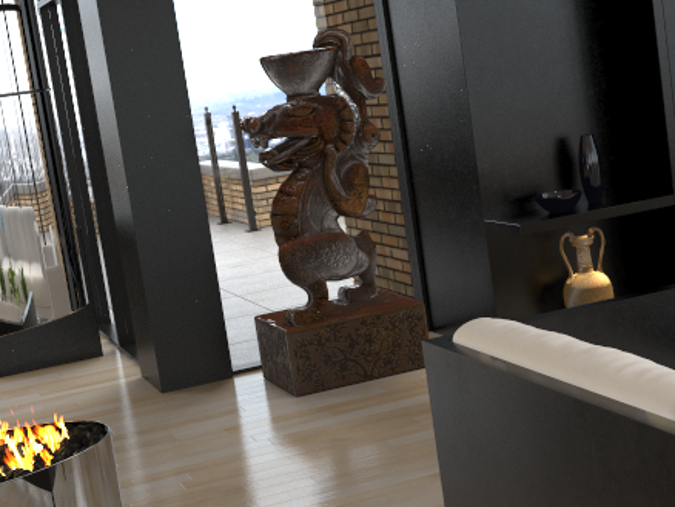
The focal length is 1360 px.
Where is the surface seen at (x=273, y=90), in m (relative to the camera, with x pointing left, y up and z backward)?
(0.31, 0.80, -6.67)

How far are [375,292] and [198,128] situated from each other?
3.82 ft

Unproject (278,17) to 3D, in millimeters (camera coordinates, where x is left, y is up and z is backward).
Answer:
(291, 1153, -6648)

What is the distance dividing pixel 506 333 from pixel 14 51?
4.75 feet

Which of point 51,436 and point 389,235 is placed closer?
point 51,436

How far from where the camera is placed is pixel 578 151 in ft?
20.3

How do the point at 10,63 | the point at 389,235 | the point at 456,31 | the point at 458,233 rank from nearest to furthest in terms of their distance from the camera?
the point at 10,63
the point at 456,31
the point at 458,233
the point at 389,235

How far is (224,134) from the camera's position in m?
6.61

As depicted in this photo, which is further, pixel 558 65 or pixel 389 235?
pixel 389 235

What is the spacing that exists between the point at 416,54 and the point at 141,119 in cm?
135

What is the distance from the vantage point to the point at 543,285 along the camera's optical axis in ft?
20.6

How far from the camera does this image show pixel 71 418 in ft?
20.6

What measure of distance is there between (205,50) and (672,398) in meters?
4.47

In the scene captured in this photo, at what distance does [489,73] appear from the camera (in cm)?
611

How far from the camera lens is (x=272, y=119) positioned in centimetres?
608

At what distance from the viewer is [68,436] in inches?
148

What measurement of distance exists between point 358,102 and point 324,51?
1.05ft

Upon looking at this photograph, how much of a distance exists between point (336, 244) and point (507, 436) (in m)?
3.21

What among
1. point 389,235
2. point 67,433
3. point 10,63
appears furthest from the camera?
point 389,235

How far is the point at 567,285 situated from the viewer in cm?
613

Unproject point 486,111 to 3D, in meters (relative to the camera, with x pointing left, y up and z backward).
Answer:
(-0.67, 0.64, -6.12)

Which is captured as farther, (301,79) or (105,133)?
(105,133)

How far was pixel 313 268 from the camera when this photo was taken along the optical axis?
6.09 m
